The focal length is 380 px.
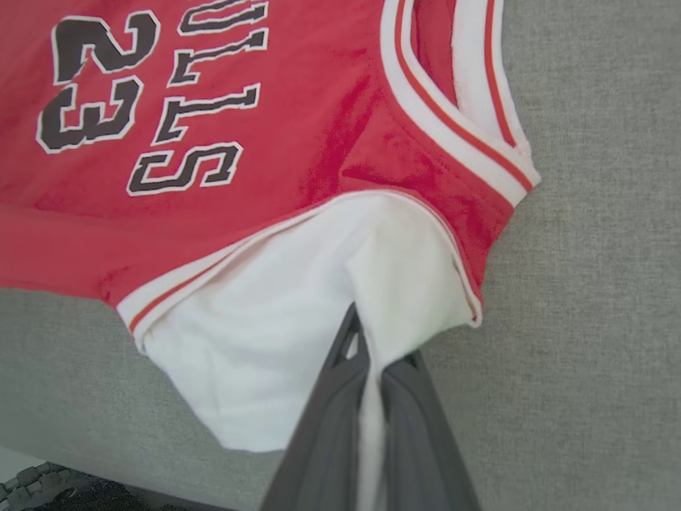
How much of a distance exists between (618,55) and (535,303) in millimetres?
114

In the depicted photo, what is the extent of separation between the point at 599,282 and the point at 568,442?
6.2cm

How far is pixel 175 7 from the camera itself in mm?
227

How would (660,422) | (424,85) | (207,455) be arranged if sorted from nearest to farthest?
(660,422) < (424,85) < (207,455)

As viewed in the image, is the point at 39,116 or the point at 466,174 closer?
the point at 466,174

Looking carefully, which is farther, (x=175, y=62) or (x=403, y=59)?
(x=175, y=62)

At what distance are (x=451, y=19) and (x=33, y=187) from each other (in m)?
0.266

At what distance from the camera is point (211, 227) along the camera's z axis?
0.623ft

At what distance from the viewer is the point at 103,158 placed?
0.747 ft

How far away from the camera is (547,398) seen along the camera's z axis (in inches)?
5.39

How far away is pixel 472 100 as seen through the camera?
6.22 inches

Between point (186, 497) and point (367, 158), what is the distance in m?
0.194

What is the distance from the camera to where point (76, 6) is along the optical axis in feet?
0.843

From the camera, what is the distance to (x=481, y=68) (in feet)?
0.528

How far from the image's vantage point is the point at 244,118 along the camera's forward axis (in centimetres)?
19.6

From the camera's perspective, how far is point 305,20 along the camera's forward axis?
0.632 ft

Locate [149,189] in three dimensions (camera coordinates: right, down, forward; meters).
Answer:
(-0.103, -0.036, 0.212)

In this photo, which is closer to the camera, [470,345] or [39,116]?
[470,345]

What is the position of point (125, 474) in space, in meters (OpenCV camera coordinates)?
(-0.117, 0.120, 0.214)

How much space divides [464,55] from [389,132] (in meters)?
0.050

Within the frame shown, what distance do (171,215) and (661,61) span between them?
23.9 centimetres

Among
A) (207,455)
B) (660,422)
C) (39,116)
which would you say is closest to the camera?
(660,422)

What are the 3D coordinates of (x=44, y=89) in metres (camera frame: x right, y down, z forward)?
(-0.196, -0.110, 0.259)
